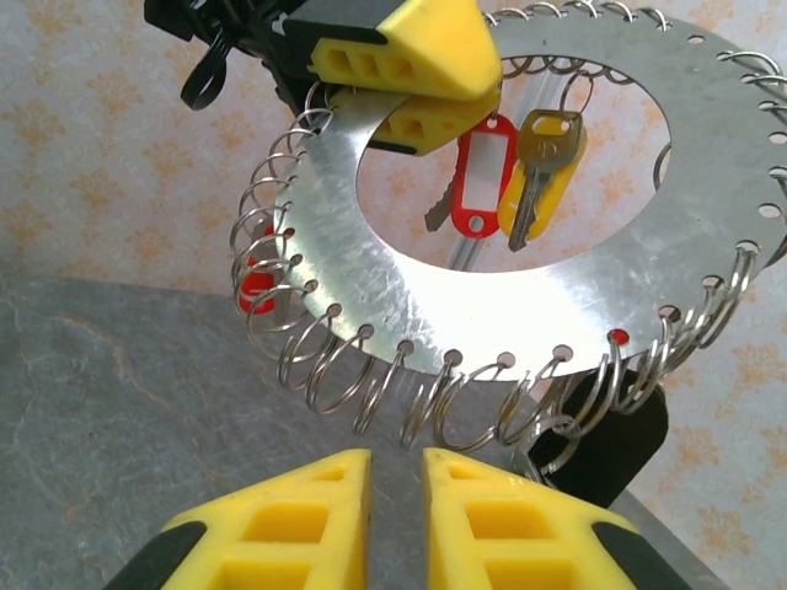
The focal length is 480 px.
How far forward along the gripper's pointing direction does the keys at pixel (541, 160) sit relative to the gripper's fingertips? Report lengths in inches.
The keys at pixel (541, 160) is 4.1 in ahead.
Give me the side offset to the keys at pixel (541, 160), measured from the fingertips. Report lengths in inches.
For the keys at pixel (541, 160): 2.0 in to the right.
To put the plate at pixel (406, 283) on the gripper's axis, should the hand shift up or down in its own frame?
For pointing at the plate at pixel (406, 283), the required vertical shift in gripper coordinates is up.
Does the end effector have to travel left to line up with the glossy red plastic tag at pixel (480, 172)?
Nope
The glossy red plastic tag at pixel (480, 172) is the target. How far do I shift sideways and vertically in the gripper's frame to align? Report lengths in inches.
The alignment correction needed for the glossy red plastic tag at pixel (480, 172) in the tool frame is 1.2 in to the right and 1.3 in up.
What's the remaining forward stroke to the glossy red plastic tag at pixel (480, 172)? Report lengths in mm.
116 mm or so.
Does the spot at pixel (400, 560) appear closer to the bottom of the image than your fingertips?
Yep.
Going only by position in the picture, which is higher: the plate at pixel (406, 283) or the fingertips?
In the picture, the plate at pixel (406, 283) appears higher than the fingertips.
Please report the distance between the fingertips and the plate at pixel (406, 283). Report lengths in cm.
About 4.6 cm.
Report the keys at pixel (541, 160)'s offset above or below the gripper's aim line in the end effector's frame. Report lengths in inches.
The TCP, moving up or down in the gripper's own frame to center on the keys at pixel (541, 160), needs to go 1.6 in up.
